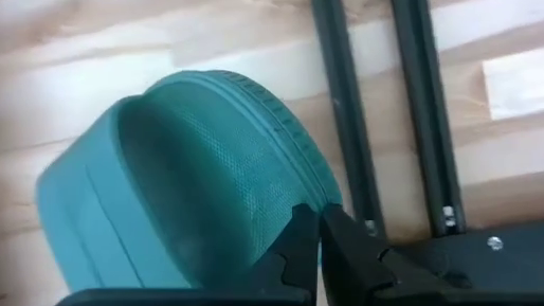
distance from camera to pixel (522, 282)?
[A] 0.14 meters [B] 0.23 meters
B
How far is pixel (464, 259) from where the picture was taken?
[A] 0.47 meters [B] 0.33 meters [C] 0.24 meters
C
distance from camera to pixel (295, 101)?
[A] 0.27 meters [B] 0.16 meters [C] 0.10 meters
A
